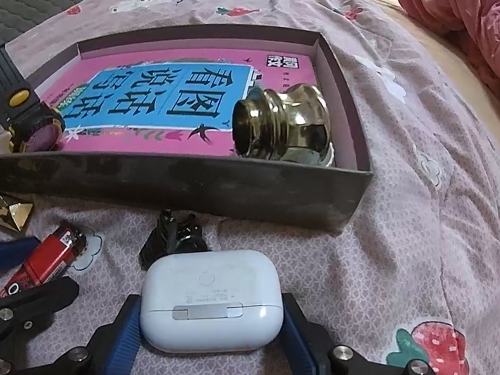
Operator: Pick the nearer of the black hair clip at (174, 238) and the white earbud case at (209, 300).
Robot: the white earbud case
